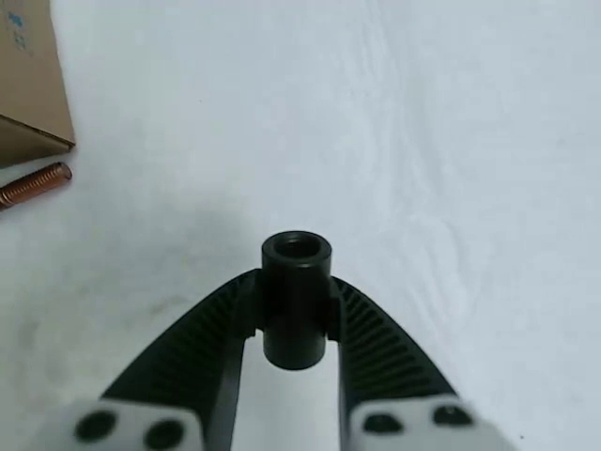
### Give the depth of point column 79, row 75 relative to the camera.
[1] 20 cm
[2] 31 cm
1

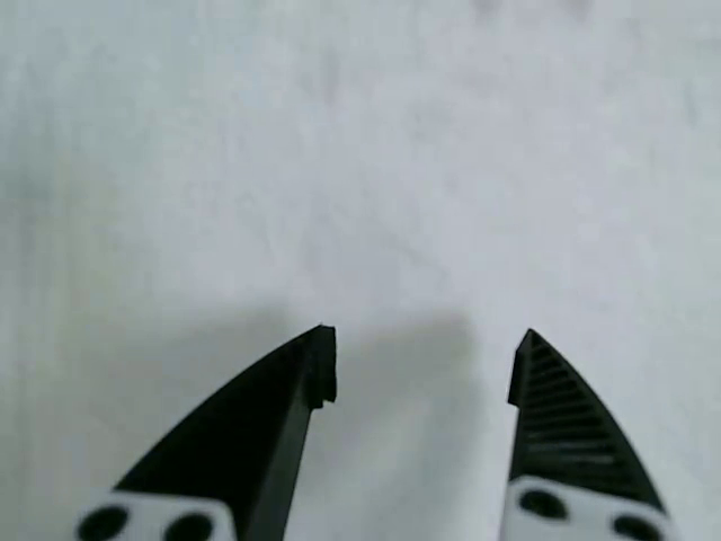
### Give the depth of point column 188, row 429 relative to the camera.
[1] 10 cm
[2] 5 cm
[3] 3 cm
1

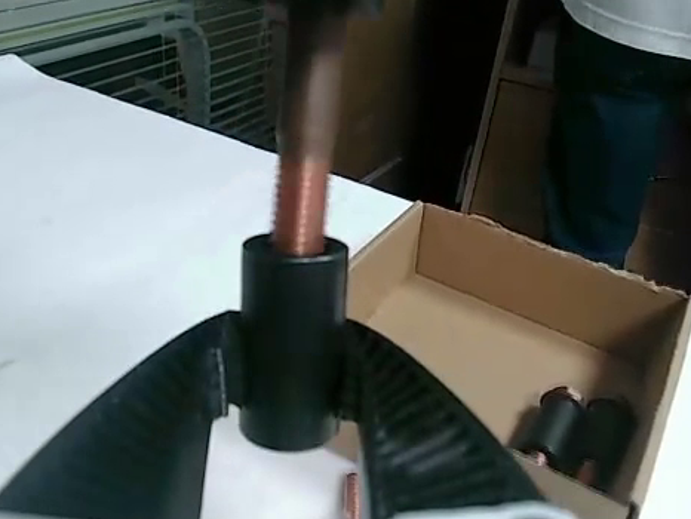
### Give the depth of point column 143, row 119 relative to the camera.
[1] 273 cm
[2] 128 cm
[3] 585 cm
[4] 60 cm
4

